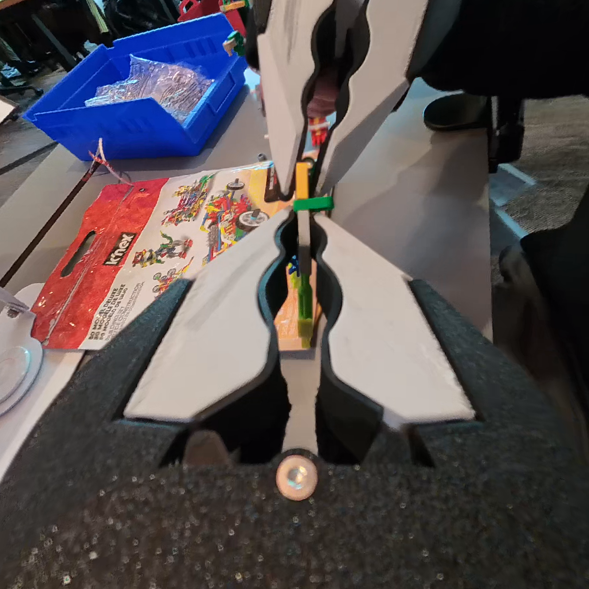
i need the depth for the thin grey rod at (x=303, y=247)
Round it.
Roughly 12 cm.
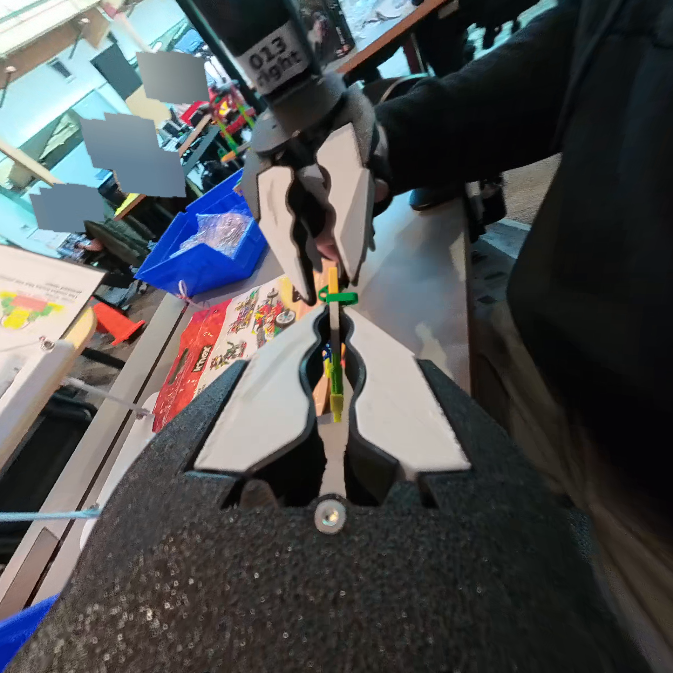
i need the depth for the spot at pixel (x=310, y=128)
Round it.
Roughly 17 cm.
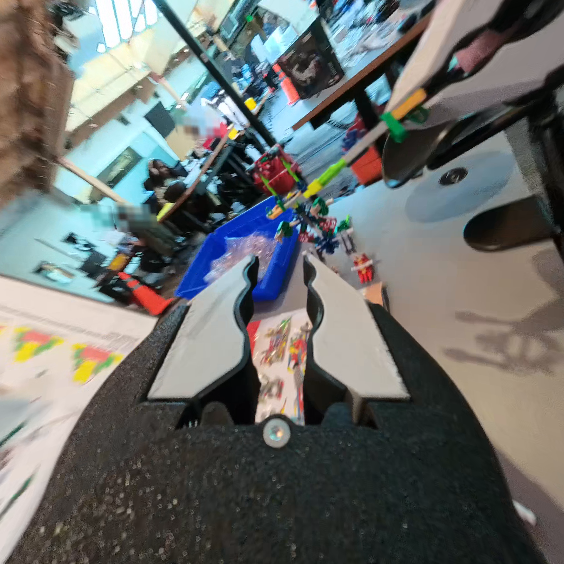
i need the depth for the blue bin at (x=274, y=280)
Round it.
Roughly 46 cm.
